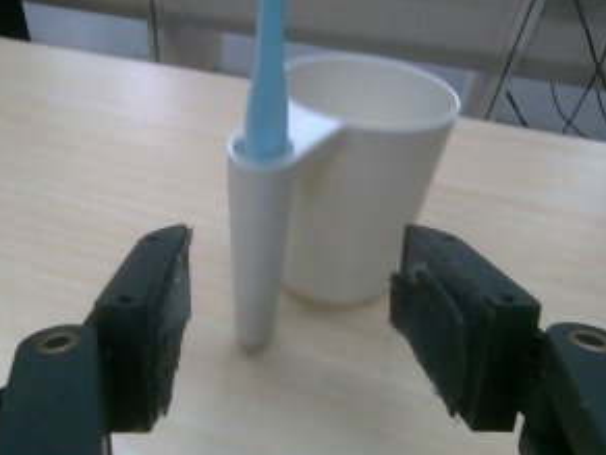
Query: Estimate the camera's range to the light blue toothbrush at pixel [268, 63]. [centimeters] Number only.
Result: 12.4
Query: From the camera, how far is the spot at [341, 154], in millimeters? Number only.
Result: 166
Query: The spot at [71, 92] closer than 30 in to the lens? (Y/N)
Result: Y
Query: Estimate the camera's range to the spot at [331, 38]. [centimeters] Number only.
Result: 144.4
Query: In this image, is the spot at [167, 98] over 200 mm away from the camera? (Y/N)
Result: Y
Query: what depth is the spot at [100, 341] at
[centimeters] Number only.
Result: 6.7
